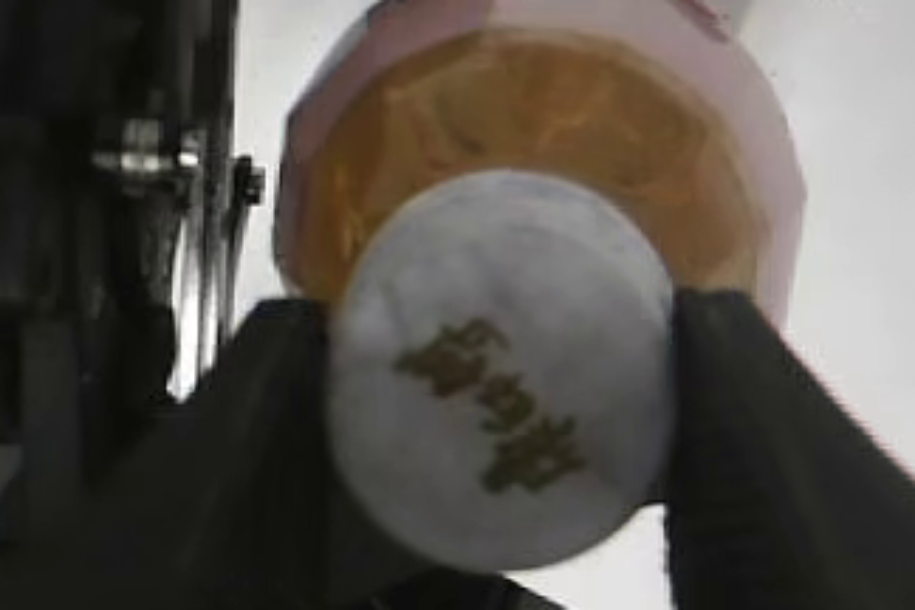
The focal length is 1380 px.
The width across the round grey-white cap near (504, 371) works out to 2.7 cm.
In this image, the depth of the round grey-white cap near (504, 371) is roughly 10.6 cm.
